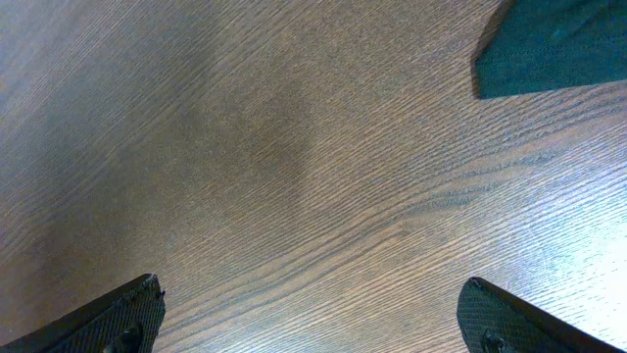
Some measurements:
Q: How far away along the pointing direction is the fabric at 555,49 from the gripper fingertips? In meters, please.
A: approx. 0.125 m
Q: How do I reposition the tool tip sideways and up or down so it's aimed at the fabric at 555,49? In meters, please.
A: right 0.141 m and up 0.062 m
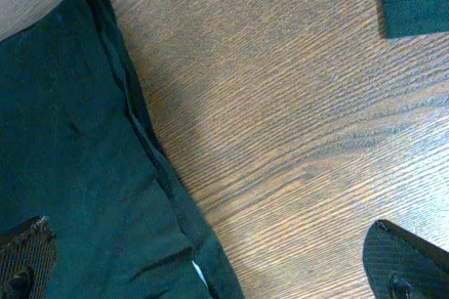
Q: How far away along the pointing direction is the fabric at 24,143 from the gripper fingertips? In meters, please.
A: approx. 0.173 m
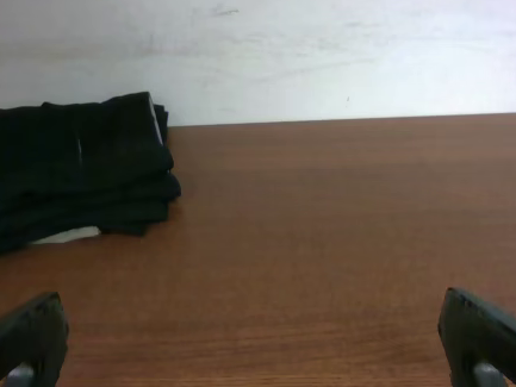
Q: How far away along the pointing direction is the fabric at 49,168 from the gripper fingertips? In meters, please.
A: approx. 0.303 m
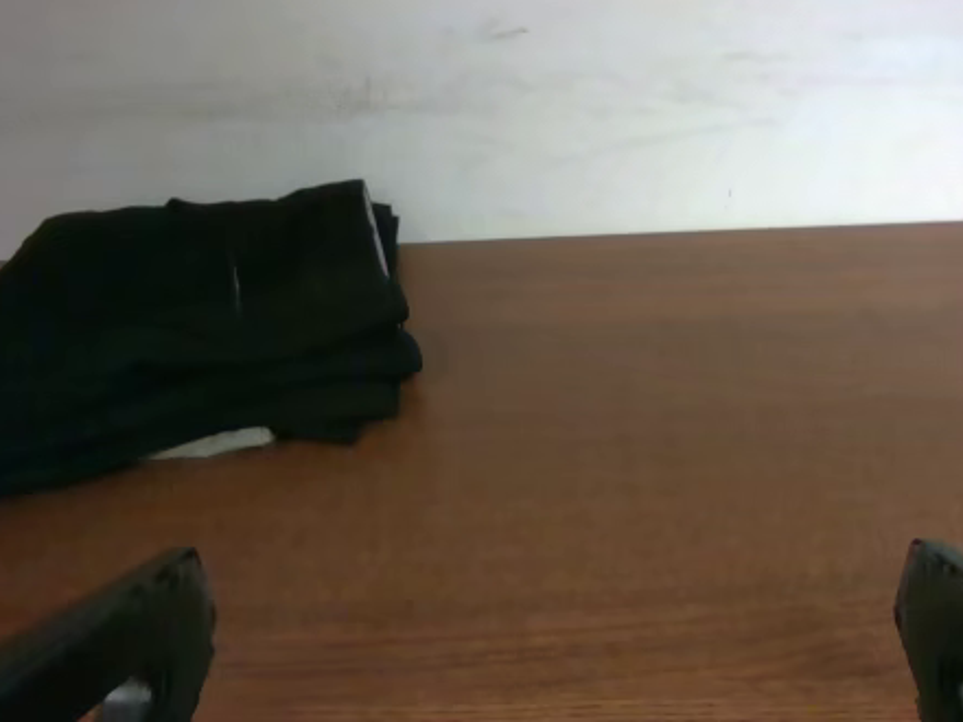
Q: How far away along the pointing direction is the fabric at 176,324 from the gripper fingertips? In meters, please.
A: approx. 0.301 m
